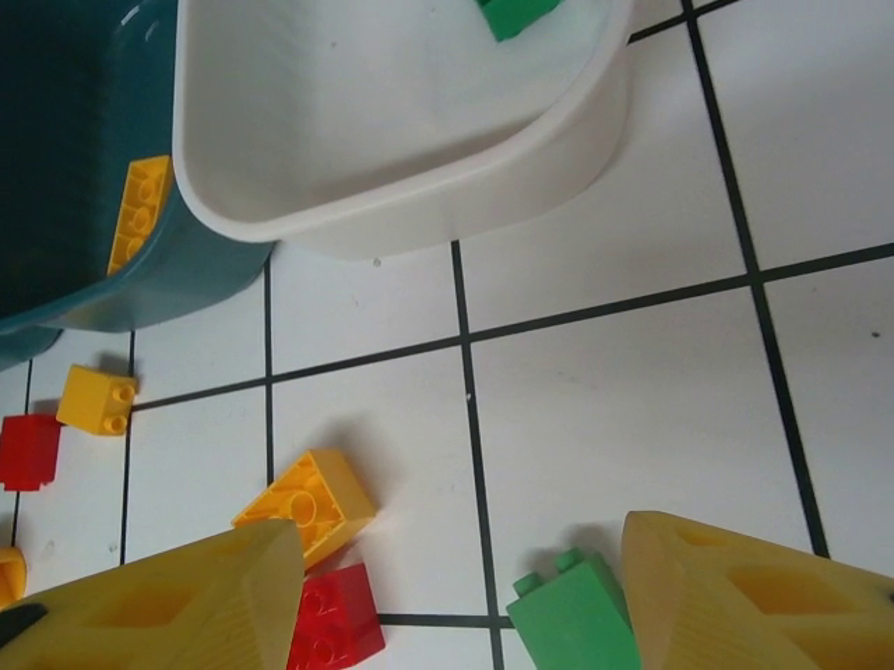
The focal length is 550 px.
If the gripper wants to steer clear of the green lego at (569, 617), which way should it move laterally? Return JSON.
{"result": "left"}

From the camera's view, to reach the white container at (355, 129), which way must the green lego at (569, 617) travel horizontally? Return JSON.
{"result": "left"}

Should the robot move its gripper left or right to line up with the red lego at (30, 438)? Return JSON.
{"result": "left"}

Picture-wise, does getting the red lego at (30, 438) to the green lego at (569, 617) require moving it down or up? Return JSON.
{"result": "down"}

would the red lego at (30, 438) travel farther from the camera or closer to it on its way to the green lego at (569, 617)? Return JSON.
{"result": "closer"}

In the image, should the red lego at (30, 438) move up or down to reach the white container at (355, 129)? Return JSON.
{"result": "up"}

